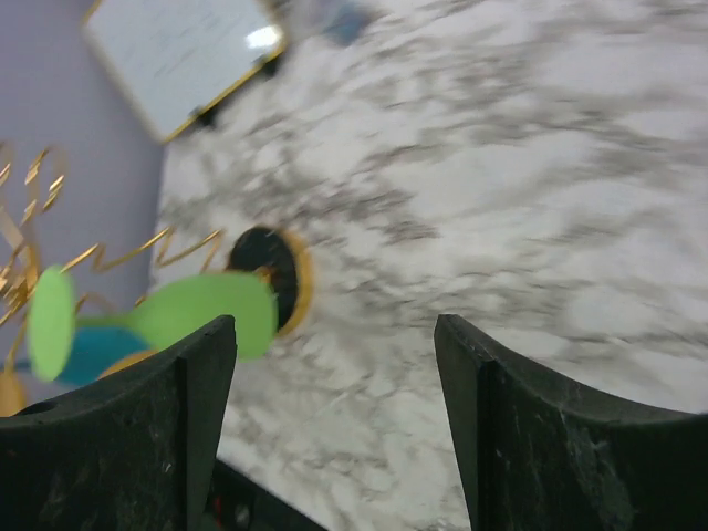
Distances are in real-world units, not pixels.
[request] What's the distance between point (77, 24) and point (653, 103)? A rough figure will do.
[reply] 781 mm
[request] How far off is point (238, 424) from whoever took this picture? A rough figure will do.
[reply] 630 mm
[request] Looking from the camera, how much further away is point (75, 81) than point (653, 103)? A rough figure will do.
[reply] 318 mm
[request] What's the depth of point (23, 52) in this frame? A rough figure will do.
[reply] 620 mm
[request] I'd like the distance from the camera to point (210, 168). A rough figure will do.
[reply] 693 mm
